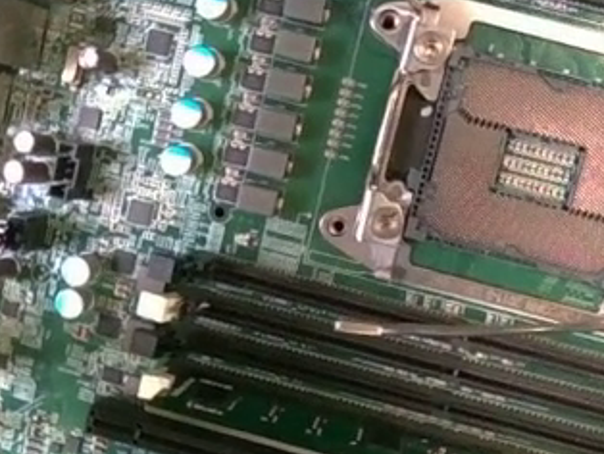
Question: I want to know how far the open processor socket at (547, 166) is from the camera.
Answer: 195 mm

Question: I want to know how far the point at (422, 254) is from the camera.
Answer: 202 mm

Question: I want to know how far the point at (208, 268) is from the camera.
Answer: 204 mm

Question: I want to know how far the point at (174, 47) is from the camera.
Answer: 208 mm

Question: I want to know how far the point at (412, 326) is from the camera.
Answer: 203 mm

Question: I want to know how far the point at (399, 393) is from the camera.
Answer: 203 mm

